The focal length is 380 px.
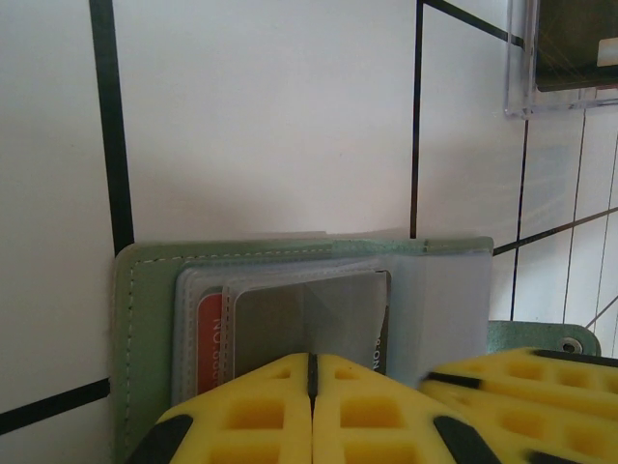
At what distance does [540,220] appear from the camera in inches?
8.92

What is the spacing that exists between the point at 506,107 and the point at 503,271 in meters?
0.08

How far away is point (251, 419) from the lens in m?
0.07

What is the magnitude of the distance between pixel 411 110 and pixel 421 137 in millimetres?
11

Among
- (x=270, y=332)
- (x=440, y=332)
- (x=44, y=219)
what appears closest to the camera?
(x=44, y=219)

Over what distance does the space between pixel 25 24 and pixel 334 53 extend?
2.81 inches

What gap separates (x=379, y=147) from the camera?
0.405ft

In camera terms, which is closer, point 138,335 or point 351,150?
point 138,335

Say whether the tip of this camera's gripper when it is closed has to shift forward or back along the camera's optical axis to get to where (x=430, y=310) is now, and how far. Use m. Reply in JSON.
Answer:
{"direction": "forward", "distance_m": 0.048}

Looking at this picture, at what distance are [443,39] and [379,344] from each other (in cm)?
11.2

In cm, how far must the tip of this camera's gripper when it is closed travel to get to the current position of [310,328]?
1.1

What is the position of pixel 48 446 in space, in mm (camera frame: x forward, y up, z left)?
(72, -40, 49)

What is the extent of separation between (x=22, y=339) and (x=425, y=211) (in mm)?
126

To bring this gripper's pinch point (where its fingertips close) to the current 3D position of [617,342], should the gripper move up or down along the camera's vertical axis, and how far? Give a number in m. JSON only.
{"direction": "down", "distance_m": 0.091}

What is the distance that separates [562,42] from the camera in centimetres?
16.7

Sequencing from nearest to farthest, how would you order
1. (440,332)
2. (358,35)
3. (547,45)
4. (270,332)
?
(270,332), (358,35), (440,332), (547,45)

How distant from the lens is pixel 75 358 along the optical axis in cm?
7.3

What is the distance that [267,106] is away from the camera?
0.309ft

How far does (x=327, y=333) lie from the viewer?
3.99 inches

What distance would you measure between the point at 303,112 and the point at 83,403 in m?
0.08

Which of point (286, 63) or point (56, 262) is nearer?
point (56, 262)

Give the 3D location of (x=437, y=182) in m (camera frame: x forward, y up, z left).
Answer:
(0.148, 0.020, -0.051)

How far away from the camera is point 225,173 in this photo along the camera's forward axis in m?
0.09

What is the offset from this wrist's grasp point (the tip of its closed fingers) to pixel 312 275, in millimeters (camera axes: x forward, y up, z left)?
(6, 23, 0)

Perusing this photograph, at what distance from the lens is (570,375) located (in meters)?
0.11

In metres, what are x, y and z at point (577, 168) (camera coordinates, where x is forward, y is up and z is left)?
(0.263, 0.046, -0.189)

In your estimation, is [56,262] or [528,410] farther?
[528,410]
